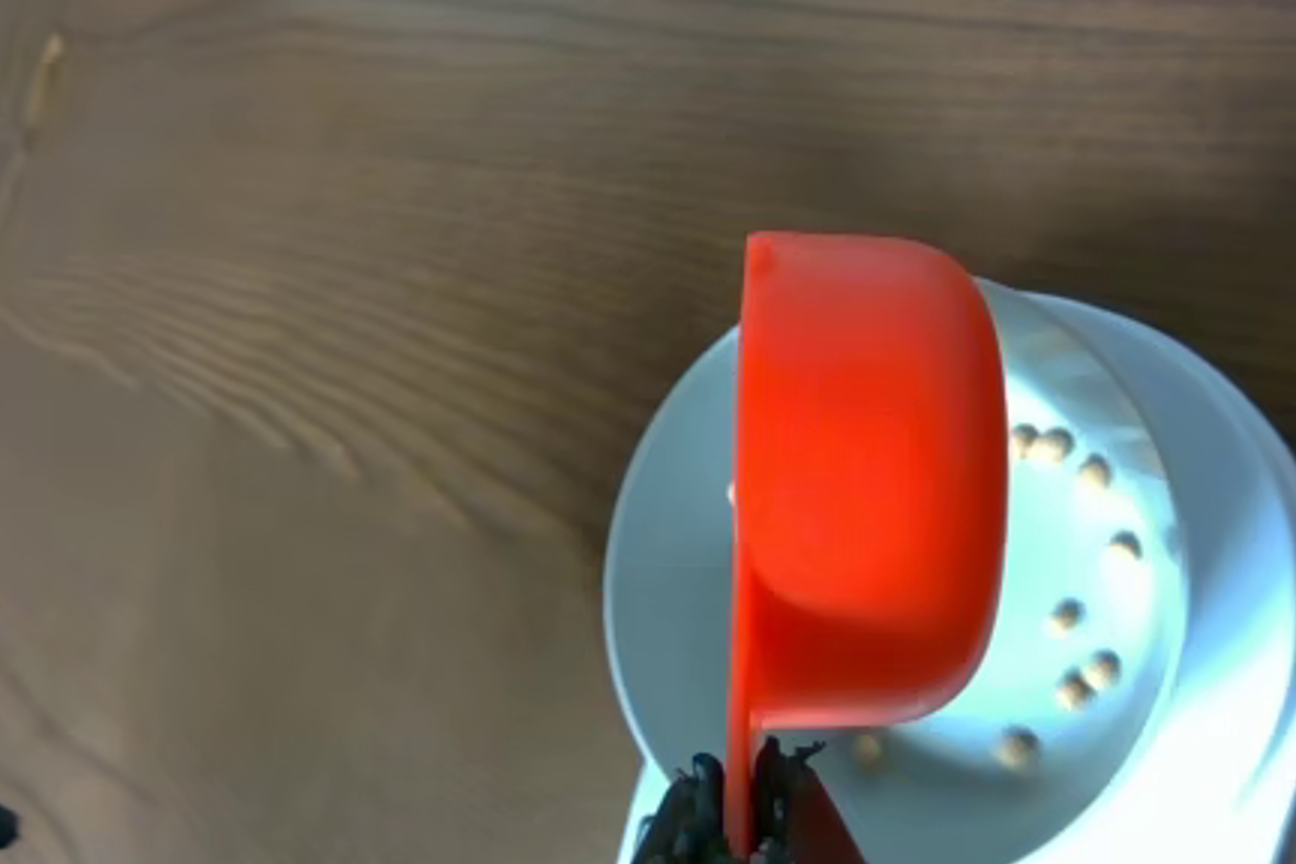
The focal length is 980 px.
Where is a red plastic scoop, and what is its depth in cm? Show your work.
Location: (868, 472)
Edge pixels: (736, 543), (1000, 551)
Apparent size = √((1000 − 736)² + (551 − 543)²) = 264 px
Actual size ≈ 2.7 cm
Depth = focal length × actual size ÷ apparent size = 980 × 2.7 ÷ 264 = 10.0 cm
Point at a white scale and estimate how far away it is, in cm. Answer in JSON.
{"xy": [1069, 811], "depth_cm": 16.2}
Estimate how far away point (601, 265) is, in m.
0.35
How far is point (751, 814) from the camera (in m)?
0.09
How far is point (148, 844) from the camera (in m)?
0.46
